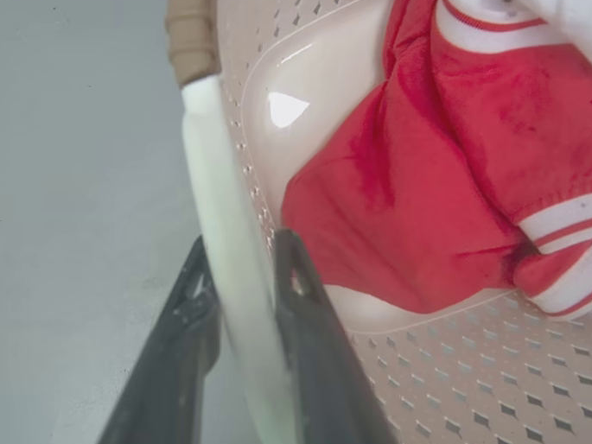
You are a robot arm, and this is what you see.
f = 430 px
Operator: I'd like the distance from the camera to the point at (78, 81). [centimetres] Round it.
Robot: 32
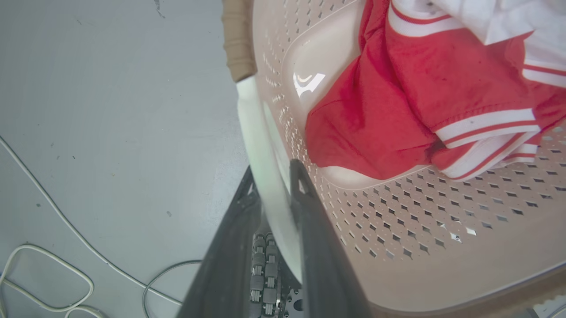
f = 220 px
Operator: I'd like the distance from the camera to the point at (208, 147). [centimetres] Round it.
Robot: 44
